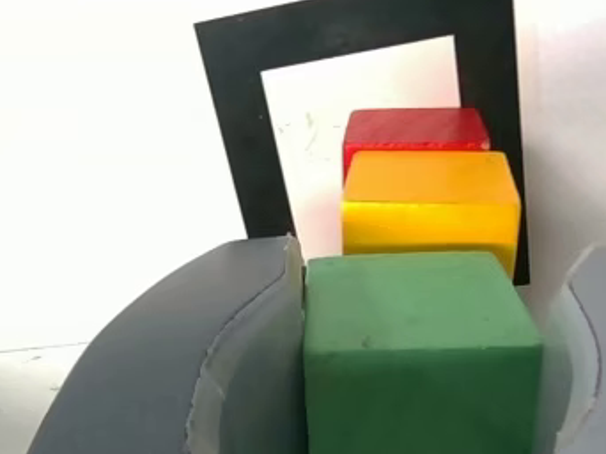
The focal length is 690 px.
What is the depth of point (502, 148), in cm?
22.4
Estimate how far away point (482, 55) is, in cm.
21.1
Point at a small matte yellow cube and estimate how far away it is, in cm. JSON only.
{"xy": [429, 199], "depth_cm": 15.6}
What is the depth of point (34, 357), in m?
0.292
